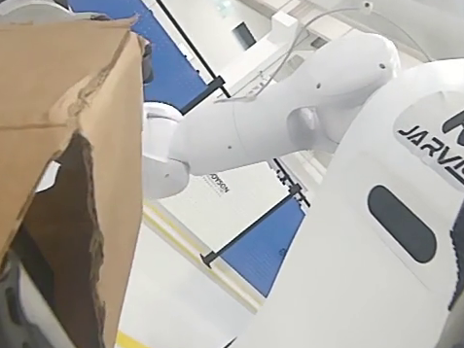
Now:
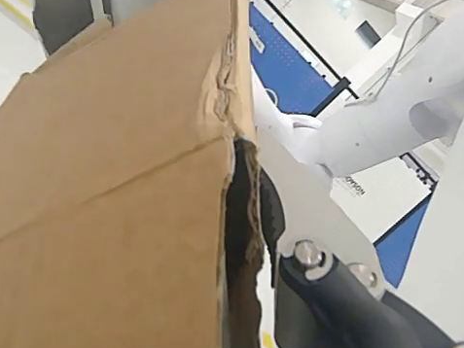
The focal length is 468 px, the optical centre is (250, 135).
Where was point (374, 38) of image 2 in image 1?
[249, 40]
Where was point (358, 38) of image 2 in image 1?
[234, 38]
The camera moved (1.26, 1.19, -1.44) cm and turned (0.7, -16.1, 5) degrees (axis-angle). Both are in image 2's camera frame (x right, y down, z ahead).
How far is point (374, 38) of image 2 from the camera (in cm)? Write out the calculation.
In image 1: (249, 40)
Lens distortion: small
With the camera's turn undone = (249, 40) rotated by (-0.7, 16.1, -5) degrees = (375, 37)
Disparity in x = 375 - 374 = 1 px, too small to triangulate
Depth ~ 716.5 cm
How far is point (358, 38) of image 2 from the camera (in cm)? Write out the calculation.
In image 1: (234, 38)
Lens distortion: small
With the camera's turn undone = (234, 38) rotated by (-0.7, 16.1, -5) degrees = (359, 37)
Disparity in x = 359 - 358 = 1 px, too small to triangulate
Depth ~ 711.5 cm
